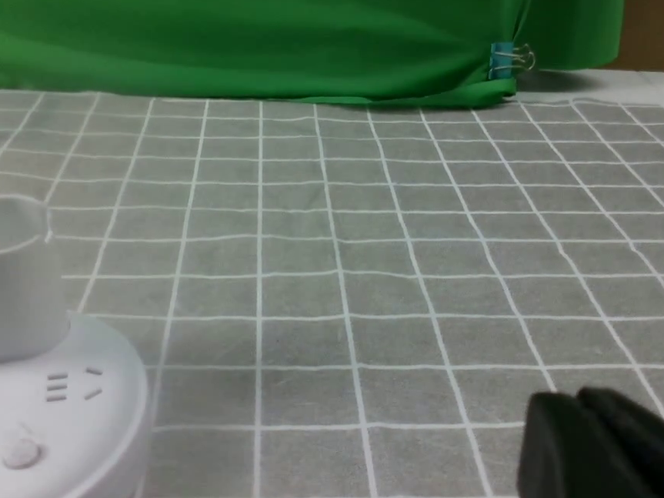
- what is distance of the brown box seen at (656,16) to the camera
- roughly 71 centimeters
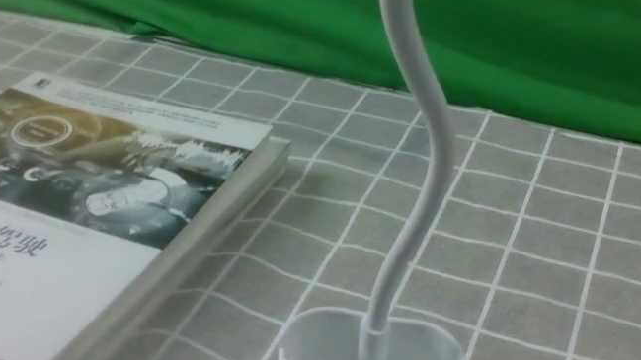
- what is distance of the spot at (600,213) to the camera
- roughly 57 centimeters
